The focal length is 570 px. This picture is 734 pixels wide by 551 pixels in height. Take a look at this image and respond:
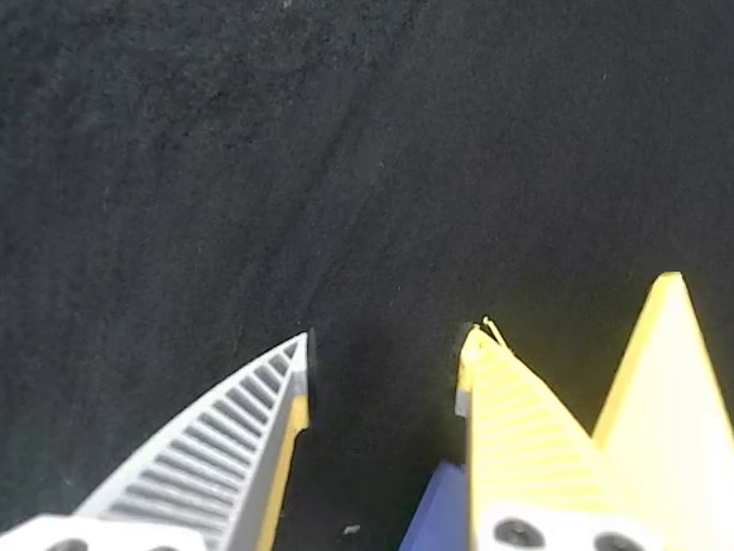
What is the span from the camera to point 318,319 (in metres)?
0.153

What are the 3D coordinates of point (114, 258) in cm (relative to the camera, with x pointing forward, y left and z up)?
(14.6, 6.5, 0.4)

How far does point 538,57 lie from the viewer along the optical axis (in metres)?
0.177

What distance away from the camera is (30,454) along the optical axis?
5.34 inches

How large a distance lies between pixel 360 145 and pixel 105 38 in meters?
0.075

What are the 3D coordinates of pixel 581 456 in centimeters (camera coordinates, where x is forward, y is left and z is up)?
(9.2, -3.4, -2.9)

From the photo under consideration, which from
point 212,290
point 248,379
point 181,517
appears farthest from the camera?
point 212,290

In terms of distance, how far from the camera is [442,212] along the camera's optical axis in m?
0.164

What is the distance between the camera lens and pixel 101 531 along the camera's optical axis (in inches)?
2.85

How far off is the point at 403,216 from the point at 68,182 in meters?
0.089

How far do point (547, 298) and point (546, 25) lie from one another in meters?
0.086

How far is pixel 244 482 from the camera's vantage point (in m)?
0.087

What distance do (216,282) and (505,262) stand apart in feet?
0.267

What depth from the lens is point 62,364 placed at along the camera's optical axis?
0.140 m

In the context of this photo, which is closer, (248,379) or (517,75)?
(248,379)

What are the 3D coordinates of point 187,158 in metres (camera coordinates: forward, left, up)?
(0.153, 0.048, 0.032)

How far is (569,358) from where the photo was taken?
6.45 inches

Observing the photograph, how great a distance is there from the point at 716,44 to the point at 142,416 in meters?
0.210

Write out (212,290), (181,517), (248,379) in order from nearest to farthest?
(181,517) < (248,379) < (212,290)

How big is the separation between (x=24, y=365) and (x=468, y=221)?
0.122 metres

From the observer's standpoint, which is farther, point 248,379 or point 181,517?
point 248,379

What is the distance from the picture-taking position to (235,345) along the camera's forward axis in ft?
0.486

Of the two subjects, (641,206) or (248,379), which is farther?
(641,206)
